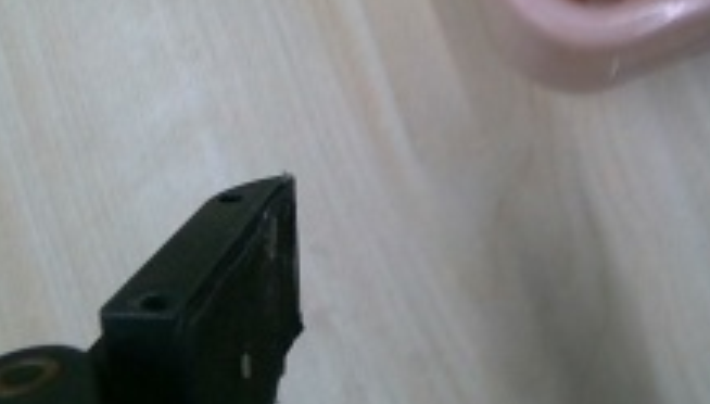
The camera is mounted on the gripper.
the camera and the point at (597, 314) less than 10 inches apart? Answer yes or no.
yes
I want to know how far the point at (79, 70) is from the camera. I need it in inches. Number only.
6.9
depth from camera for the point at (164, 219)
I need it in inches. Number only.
6.7
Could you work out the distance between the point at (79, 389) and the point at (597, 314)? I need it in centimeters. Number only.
11.2
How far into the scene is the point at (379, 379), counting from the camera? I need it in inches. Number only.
6.3
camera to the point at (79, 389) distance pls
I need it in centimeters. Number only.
6.8
